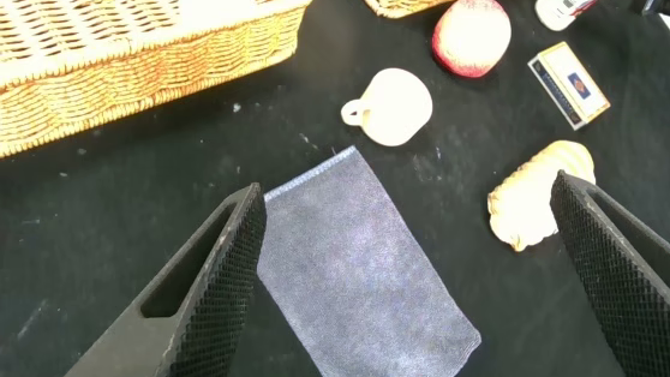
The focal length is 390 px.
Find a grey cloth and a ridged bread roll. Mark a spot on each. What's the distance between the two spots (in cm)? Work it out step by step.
Grey cloth: pixel (386, 331), depth ≈ 26.6 cm
Ridged bread roll: pixel (519, 199), depth ≈ 33.8 cm
Gap in the image plane ≈ 14.9 cm
Depth gap = 33.8 - 26.6 = 7.2 cm
Distance = √(gap in the image plane² + depth gap²) = √(14.9² + 7.2²) = 16.5 cm
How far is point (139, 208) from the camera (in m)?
0.241
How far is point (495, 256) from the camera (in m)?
0.340
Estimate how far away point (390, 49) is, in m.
0.371
